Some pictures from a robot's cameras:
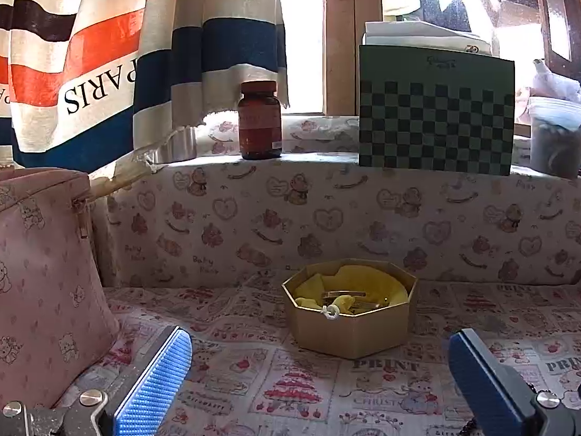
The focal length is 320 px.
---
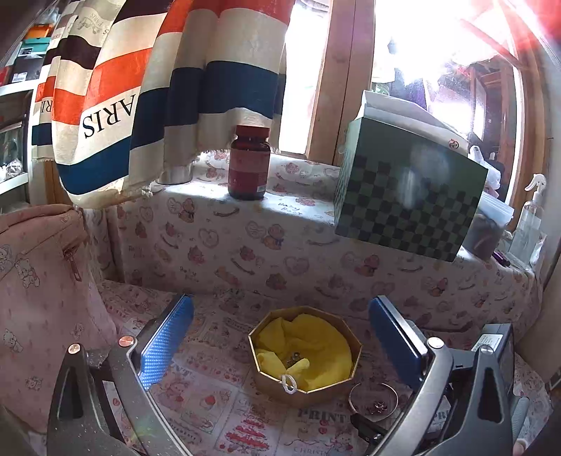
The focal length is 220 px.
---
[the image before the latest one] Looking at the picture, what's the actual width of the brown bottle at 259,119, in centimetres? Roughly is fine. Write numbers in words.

five centimetres

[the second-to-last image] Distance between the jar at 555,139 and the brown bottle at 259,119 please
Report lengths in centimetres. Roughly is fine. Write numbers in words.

thirty-nine centimetres

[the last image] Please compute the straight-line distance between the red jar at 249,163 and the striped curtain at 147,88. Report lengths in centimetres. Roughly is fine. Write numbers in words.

seventeen centimetres

